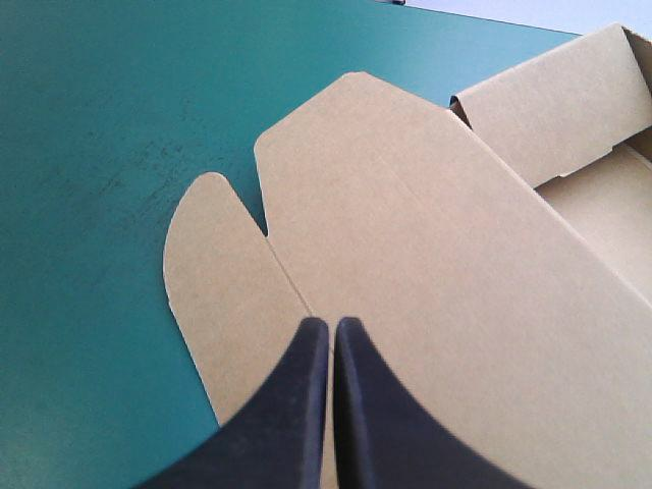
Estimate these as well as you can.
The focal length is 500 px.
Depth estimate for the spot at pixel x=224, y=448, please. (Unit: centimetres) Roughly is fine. Approx. 7cm.
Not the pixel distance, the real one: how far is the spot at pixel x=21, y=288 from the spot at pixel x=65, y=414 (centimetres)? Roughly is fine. Approx. 13cm.
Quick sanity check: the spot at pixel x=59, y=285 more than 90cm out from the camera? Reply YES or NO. NO.
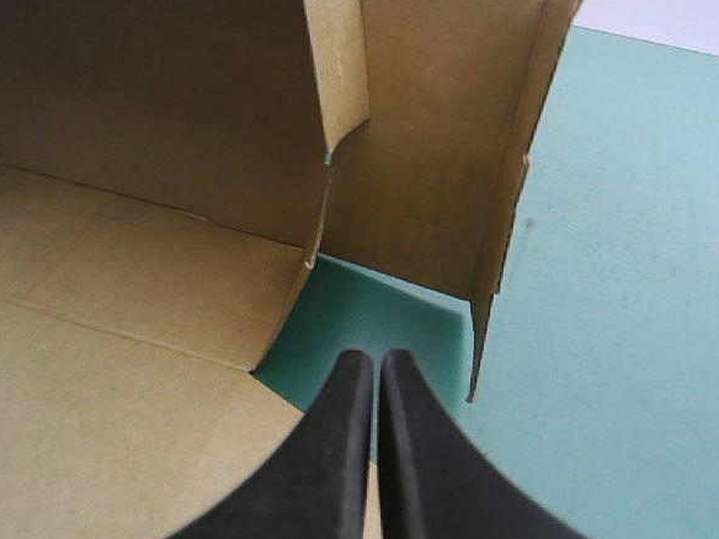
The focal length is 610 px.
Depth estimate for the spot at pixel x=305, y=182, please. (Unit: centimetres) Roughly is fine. Approx. 33cm.
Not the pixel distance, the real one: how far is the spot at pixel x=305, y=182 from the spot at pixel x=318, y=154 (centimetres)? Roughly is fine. Approx. 3cm.
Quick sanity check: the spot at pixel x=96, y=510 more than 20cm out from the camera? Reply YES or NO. YES.
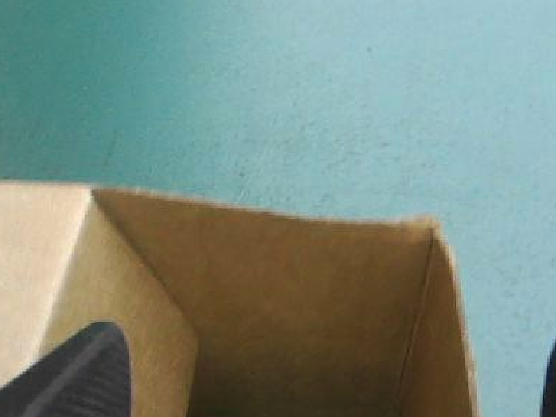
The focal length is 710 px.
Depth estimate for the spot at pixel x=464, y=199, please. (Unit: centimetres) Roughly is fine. Approx. 40cm.
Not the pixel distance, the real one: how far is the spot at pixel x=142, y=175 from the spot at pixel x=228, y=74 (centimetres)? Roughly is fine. Approx. 8cm.
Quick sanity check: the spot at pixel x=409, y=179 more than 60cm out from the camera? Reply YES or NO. NO.
